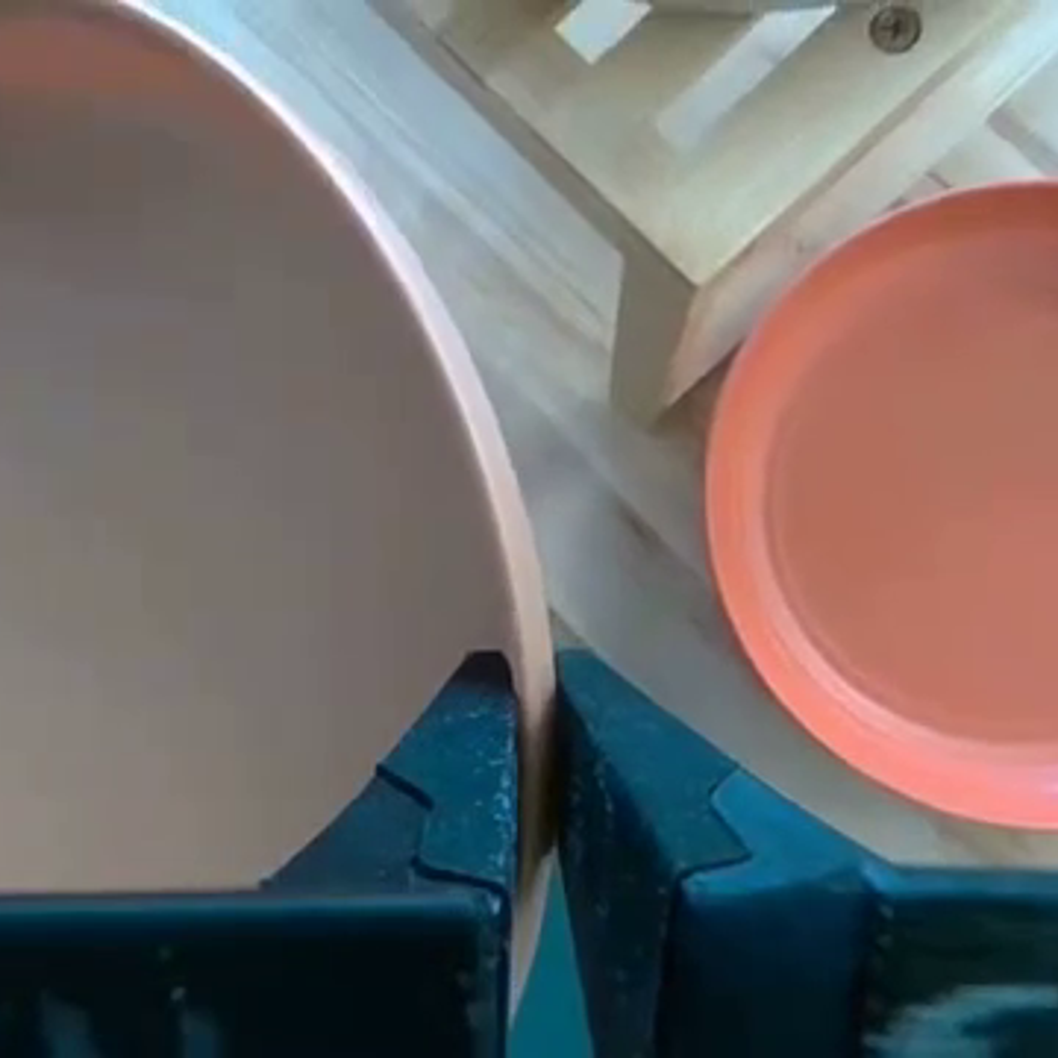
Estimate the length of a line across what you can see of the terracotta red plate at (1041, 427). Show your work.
Real size ≈ 19.6 cm
Edges: (1035, 186), (1035, 827)
Apparent size = 827 - 186 = 641 px
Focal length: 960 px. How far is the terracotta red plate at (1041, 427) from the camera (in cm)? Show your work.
Depth = focal length · real size / apparent size = 960 · 19.6 / 641 = 29.4 cm
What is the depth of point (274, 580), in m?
0.137
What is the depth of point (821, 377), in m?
0.312
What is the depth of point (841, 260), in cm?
30.2
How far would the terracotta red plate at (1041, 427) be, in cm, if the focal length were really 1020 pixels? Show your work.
Depth = focal length · real size / apparent size = 1020 · 19.6 / 641 = 31.2 cm
